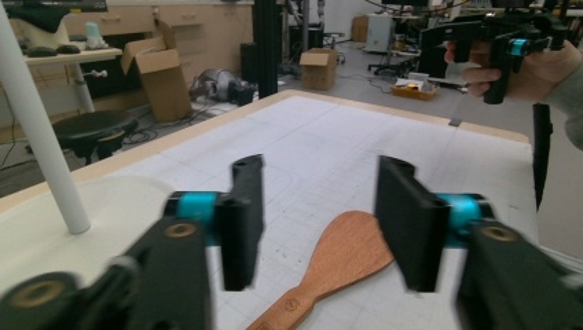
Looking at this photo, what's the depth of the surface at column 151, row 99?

220 cm.

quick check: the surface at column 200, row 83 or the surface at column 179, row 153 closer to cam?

The surface at column 179, row 153.

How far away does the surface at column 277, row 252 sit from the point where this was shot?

29 cm.

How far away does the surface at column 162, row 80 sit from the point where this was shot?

216 cm.

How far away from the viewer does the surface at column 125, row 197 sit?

35 cm.

